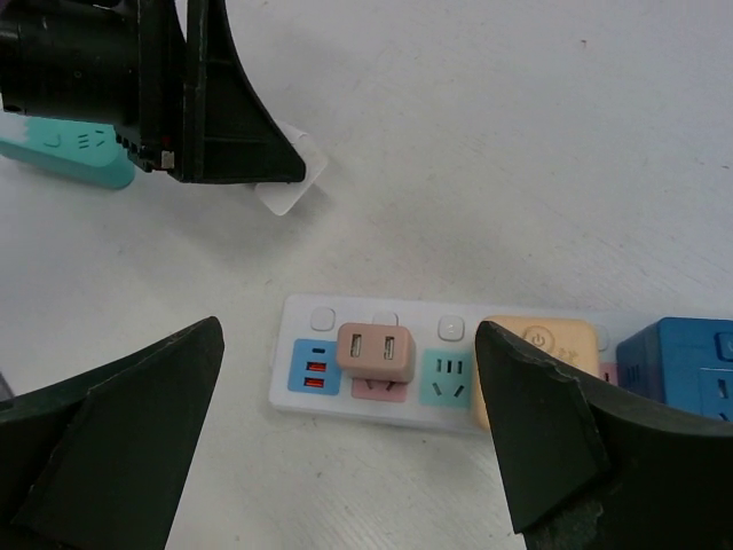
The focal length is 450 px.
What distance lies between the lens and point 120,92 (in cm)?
21.6

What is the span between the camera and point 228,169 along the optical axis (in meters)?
0.254

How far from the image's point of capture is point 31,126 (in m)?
0.397

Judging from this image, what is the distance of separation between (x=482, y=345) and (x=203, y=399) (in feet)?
0.291

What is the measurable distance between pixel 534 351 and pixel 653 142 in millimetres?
302

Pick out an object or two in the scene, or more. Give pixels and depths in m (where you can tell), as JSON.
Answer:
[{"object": "blue adapter", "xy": [687, 361], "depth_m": 0.198}, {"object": "power strip", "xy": [452, 330], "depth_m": 0.279}, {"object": "tan adapter", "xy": [538, 342]}, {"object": "uncovered teal socket", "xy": [449, 379], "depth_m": 0.270}, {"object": "pink adapter", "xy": [377, 354], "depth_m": 0.240}]

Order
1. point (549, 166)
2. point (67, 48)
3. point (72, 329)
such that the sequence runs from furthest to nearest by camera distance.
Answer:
point (72, 329)
point (549, 166)
point (67, 48)

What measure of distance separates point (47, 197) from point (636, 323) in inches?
19.74

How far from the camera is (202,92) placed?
221 millimetres

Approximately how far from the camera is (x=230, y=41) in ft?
0.740

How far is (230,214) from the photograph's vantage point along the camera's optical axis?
37.7 cm

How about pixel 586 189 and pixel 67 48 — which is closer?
pixel 67 48

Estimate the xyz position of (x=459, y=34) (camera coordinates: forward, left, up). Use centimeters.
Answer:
(40.2, -8.4, 22.3)

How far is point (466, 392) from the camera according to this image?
0.266 m

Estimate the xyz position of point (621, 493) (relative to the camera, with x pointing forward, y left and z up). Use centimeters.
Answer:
(6.7, -3.8, -3.2)

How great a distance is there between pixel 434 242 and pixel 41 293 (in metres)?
0.338

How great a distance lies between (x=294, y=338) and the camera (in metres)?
0.297

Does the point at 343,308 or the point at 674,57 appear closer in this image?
the point at 343,308
